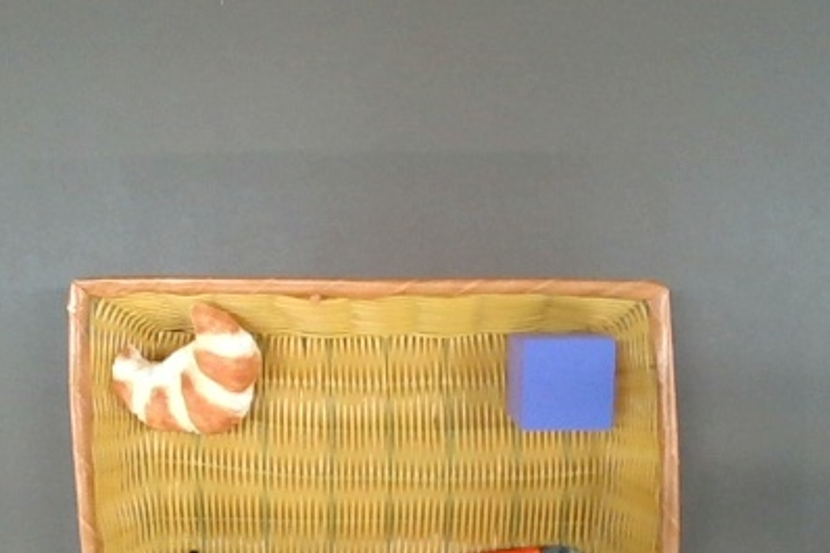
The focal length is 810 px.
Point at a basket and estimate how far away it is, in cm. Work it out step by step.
Position in the image: (376, 460)
Opposite edges: (77, 488), (675, 491)
Span in the image = √((675 - 77)² + (491 - 488)²) = 598 px
Real span ≈ 39.9 cm
Distance from the camera = focal length · real span / span in the image = 810 · 39.9 / 598 = 54.0 cm
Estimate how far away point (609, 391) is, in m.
0.53
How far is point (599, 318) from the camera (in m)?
0.56
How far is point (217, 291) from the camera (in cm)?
53.4
